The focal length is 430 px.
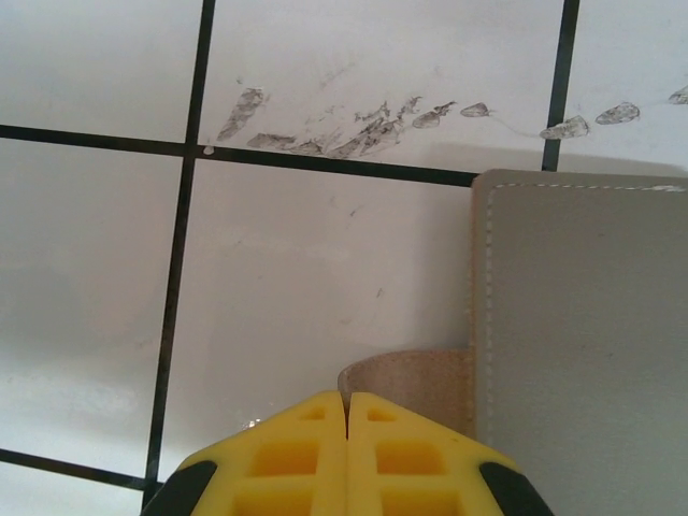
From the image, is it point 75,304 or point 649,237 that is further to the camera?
point 75,304

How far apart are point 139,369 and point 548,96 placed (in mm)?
138

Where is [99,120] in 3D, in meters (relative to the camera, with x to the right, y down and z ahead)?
(-0.073, -0.042, 0.127)

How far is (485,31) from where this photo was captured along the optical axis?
11.3 centimetres

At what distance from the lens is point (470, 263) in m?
0.113

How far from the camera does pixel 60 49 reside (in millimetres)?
128

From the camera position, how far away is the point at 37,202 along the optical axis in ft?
0.425

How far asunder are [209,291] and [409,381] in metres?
0.061

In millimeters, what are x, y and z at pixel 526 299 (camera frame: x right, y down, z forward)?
(42, 9, 97)

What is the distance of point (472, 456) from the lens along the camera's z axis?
0.065 metres

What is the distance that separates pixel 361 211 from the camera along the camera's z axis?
0.384ft

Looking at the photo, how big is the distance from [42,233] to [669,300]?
171 millimetres

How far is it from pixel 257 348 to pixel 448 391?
0.175 ft

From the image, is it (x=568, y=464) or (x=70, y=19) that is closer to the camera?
(x=568, y=464)

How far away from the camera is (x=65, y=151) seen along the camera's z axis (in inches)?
5.05

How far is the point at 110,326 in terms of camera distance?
126 millimetres

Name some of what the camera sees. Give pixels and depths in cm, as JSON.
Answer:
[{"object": "grey cover", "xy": [586, 344], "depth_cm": 9.7}]
